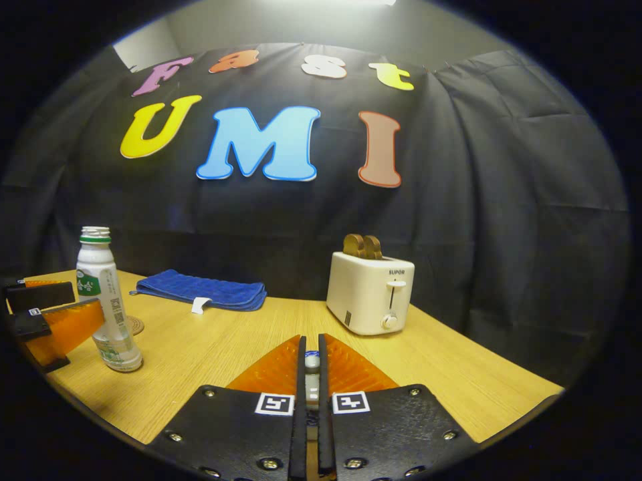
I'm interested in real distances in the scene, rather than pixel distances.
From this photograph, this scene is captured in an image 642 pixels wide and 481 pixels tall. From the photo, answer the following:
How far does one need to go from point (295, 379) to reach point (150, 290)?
54.8 centimetres

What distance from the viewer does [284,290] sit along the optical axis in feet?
1.936

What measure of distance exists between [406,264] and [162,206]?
68.2cm

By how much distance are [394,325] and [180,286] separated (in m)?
0.526

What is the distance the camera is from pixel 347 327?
407 millimetres

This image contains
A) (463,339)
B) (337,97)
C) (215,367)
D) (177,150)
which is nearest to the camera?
(215,367)

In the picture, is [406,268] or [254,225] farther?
[254,225]

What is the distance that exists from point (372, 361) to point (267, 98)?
0.849 metres

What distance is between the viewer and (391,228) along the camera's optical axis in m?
0.621

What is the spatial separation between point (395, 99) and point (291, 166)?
55.0 cm

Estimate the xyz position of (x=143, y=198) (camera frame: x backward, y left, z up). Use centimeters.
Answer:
(-49.9, 57.0, 16.1)

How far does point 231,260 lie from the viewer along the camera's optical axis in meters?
0.564

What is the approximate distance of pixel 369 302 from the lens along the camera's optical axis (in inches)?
14.18

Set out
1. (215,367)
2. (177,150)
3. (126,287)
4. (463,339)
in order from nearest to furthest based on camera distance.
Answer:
(215,367), (463,339), (126,287), (177,150)

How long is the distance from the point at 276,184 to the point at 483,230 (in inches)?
24.59

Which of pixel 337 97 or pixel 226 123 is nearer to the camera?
pixel 226 123

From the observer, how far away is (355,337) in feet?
1.186

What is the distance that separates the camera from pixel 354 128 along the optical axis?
0.595 meters

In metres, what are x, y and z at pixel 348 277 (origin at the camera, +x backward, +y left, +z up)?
(-0.418, -0.056, -0.084)

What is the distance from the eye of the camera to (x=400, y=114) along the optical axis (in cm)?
62.2

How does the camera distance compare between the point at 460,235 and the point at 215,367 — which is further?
the point at 460,235

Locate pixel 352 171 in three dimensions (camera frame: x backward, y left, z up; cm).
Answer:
(-59.5, -9.4, 23.1)

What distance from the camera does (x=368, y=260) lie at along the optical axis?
1.276 ft
